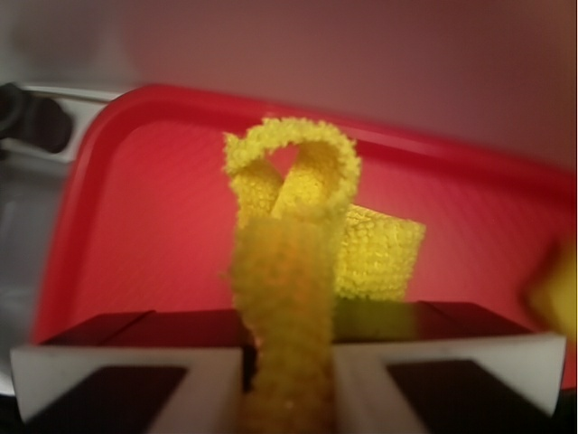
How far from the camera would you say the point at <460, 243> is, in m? In camera coordinates, the point at <460, 243> has a depth of 0.182 metres.
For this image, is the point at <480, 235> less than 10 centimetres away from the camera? No.
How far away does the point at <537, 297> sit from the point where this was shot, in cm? The z-distance from the camera to the point at <537, 297> is 17.2 centimetres.
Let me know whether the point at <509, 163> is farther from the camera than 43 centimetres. No.
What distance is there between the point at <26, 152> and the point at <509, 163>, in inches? The real-world distance between the point at <26, 152> and the point at <509, 163> is approximately 13.9 inches.
